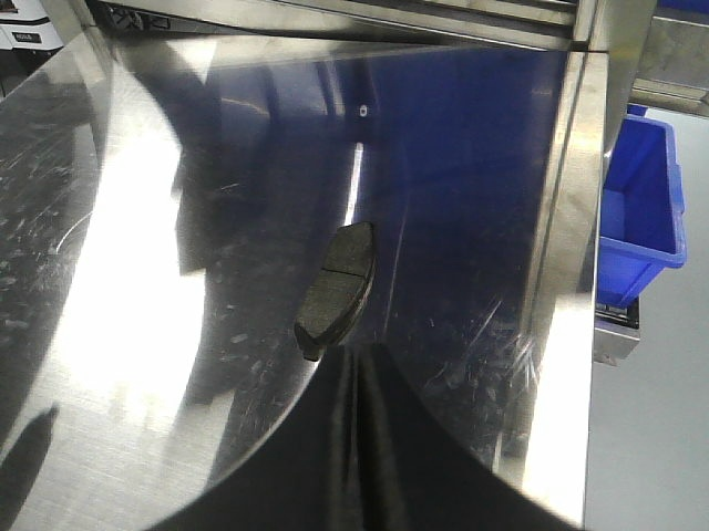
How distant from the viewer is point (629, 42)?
50.6 centimetres

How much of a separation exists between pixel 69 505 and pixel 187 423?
72mm

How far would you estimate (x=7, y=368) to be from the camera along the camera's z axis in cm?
36.1

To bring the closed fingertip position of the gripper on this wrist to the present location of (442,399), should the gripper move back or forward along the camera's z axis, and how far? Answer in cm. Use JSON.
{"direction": "forward", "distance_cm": 19.3}

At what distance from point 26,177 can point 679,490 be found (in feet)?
3.705

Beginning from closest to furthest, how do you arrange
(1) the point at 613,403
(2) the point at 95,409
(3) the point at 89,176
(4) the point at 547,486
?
(4) the point at 547,486, (2) the point at 95,409, (3) the point at 89,176, (1) the point at 613,403

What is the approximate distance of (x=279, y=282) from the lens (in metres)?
0.382

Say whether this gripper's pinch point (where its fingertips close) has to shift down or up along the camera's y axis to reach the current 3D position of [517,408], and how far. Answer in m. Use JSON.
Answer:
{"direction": "down", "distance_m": 0.059}

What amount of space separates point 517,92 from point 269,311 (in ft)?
0.995

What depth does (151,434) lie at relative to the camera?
1.046 feet

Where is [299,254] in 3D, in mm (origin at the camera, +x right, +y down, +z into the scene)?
(-40, 5, 397)

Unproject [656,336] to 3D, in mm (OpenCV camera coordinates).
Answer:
(641, 188, 1169)

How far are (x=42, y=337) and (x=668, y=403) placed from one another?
3.676 ft

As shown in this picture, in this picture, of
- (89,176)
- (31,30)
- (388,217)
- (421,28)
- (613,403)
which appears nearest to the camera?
(388,217)

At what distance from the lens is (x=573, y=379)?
1.023ft

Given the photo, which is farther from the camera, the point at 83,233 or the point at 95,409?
the point at 83,233

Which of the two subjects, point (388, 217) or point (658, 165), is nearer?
point (388, 217)

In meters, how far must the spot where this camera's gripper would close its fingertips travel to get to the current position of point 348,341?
0.227

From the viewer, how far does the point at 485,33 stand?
1.843ft

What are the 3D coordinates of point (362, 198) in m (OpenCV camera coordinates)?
(0.006, -0.040, 0.429)

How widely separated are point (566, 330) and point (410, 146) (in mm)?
206

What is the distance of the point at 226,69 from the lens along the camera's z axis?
1.913ft

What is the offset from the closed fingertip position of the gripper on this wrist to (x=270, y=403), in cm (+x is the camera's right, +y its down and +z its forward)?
(-5.0, 6.2, 20.3)

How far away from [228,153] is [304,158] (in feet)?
0.233

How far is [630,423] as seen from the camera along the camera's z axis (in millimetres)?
1072

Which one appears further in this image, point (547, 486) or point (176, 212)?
point (176, 212)

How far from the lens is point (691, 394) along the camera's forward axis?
109.0 centimetres
